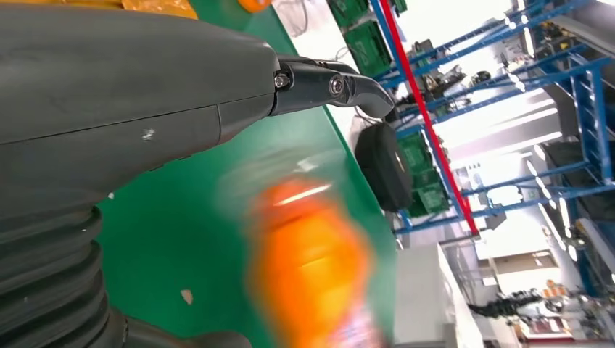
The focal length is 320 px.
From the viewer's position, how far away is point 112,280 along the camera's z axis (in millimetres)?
294
